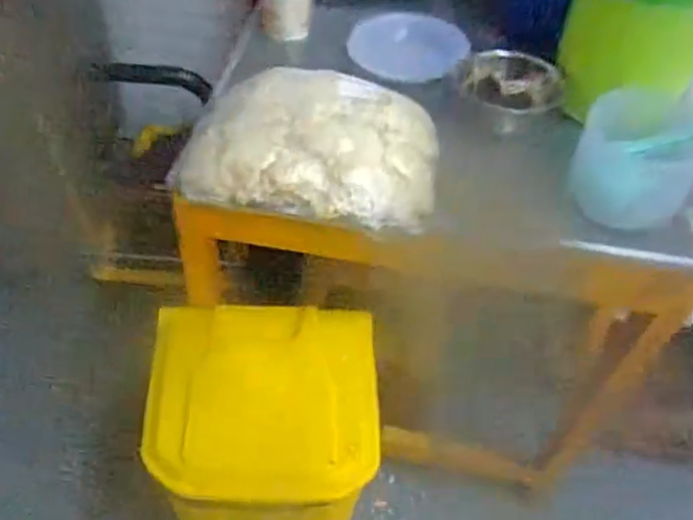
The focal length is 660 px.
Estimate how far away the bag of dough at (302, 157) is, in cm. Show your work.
Opposite edges: (194, 125), (438, 163)
Real size ≈ 37.7 cm
Size in pixels = √((438 − 194)² + (163 − 125)²) = 247 px
Depth = focal length × real size / size in pixels = 660 × 37.7 / 247 = 100.7 cm
